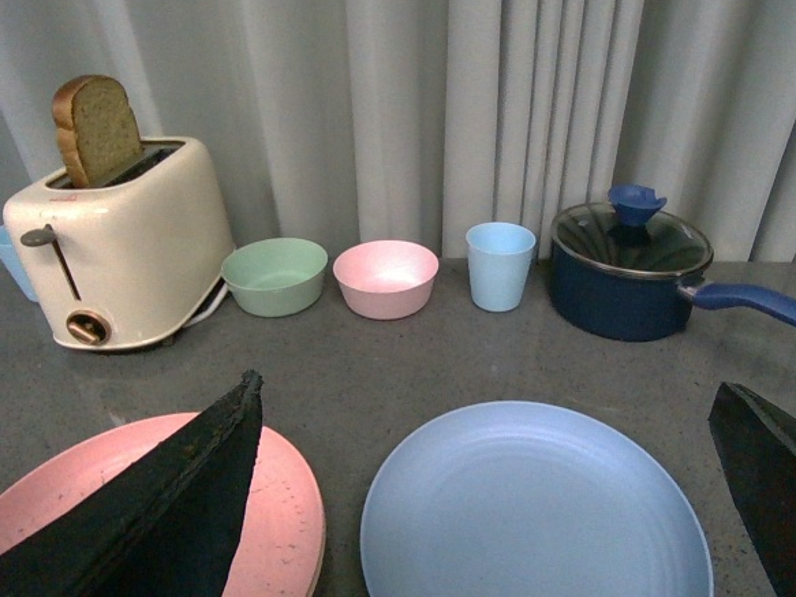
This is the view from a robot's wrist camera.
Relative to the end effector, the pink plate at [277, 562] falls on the left.
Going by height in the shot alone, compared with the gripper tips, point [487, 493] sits lower.
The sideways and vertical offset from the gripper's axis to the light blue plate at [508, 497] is 4.4cm right and 27.2cm down.
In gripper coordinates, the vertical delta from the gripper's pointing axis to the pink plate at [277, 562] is 26.3cm down.
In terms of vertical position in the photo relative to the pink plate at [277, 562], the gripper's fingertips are further up.
